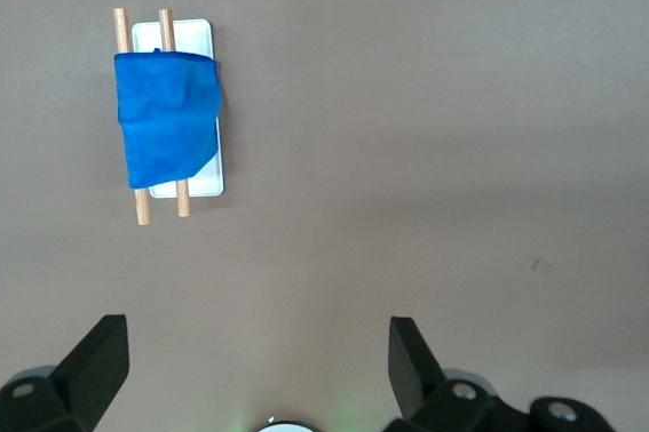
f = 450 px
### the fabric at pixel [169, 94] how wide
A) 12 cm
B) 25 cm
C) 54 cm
A

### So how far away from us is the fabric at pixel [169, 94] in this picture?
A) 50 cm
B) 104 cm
A

